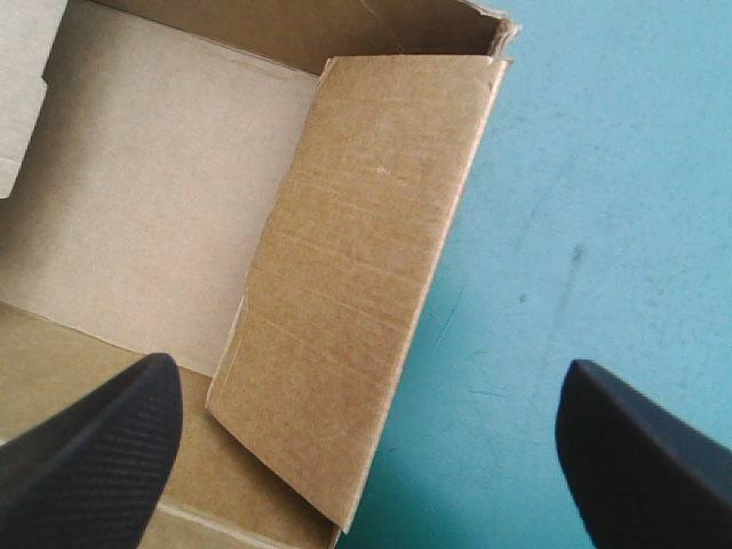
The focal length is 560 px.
Seen from the camera, the spot at <227, 114> lies at a depth of 307 mm.
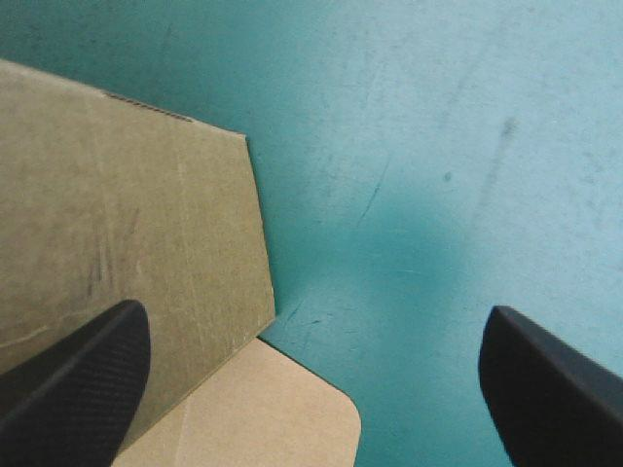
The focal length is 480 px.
Seen from the camera, the spot at <120, 74> lies at a depth of 282 mm.
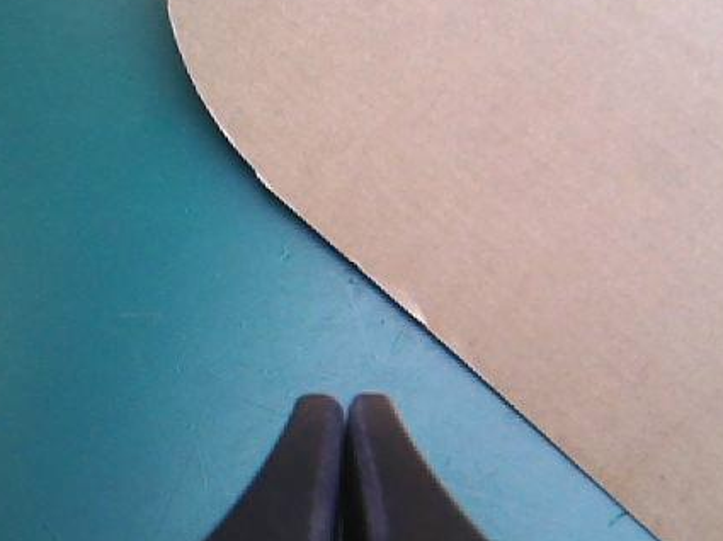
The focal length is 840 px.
Seen from the camera, the spot at <548, 414> lies at a depth of 220 mm.
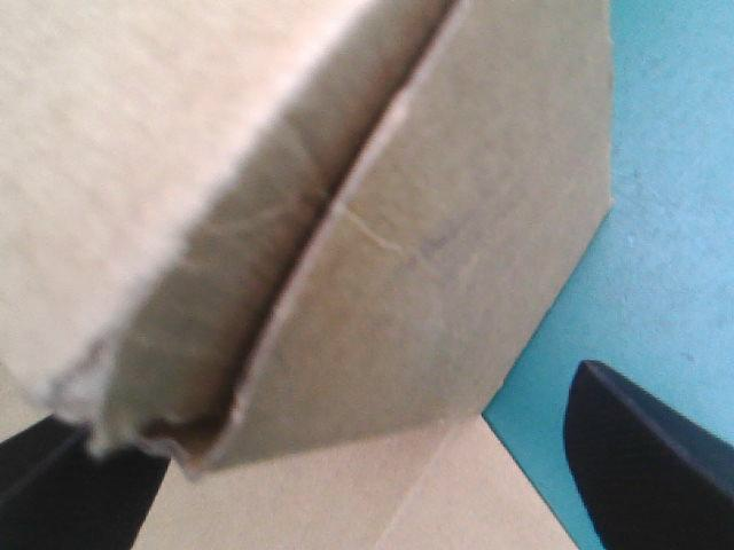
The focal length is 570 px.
Seen from the camera, the spot at <618, 269> lies at a depth of 230 mm.
